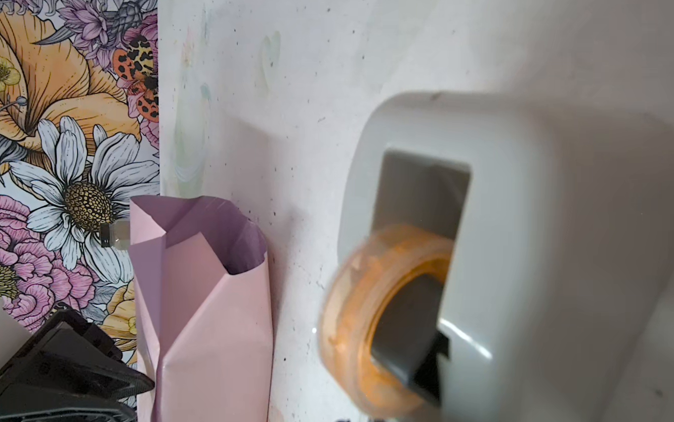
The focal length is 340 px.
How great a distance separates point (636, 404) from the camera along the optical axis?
70mm

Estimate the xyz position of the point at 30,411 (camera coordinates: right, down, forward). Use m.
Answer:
(-0.192, 0.118, 0.216)

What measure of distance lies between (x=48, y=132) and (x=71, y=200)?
12.7cm

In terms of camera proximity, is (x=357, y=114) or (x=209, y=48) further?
(x=209, y=48)

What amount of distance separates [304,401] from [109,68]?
30.81 inches

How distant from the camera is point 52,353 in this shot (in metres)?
0.244

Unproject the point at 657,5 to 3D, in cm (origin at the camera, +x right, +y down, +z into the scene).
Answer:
(6.8, -4.0, 7.2)

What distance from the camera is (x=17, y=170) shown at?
697 millimetres

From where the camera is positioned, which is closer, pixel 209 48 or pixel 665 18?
pixel 665 18

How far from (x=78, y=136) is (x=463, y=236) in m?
0.879

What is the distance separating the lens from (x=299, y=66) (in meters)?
0.214

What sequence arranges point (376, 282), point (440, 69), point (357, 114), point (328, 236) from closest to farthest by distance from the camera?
point (376, 282)
point (440, 69)
point (357, 114)
point (328, 236)

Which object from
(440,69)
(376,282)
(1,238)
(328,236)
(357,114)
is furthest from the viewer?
(1,238)

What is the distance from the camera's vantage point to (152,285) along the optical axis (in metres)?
0.207

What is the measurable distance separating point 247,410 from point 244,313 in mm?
84

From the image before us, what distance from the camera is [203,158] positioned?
42.5 centimetres

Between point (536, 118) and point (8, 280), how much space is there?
0.970m

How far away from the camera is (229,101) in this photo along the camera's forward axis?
13.10 inches

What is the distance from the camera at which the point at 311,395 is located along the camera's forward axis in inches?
7.93

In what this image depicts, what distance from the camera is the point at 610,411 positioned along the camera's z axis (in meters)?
0.074

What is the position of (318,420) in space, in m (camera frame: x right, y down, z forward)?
(-0.011, 0.118, 0.195)

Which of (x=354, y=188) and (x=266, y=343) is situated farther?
(x=266, y=343)

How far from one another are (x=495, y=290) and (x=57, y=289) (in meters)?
0.959
